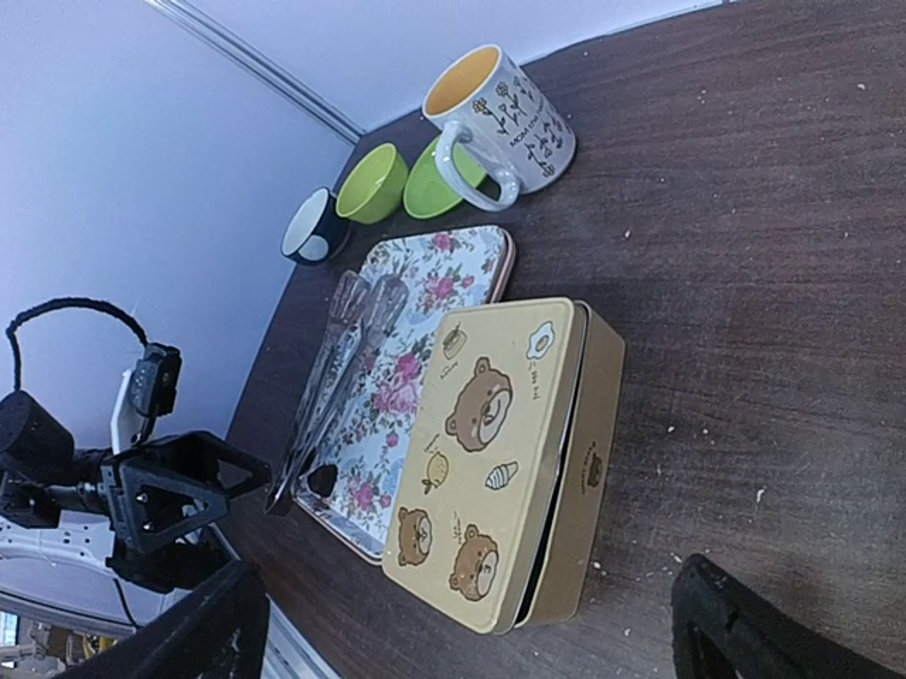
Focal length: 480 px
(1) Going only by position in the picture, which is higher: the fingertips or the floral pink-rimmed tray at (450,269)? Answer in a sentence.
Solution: The floral pink-rimmed tray at (450,269) is higher in the picture.
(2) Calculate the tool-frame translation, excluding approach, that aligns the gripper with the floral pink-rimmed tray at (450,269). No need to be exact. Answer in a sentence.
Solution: The alignment correction needed for the floral pink-rimmed tray at (450,269) in the gripper's frame is 1cm left and 4cm down.
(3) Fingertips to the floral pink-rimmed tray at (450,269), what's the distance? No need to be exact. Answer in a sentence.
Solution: Right now, the floral pink-rimmed tray at (450,269) is 38cm from the gripper tips.
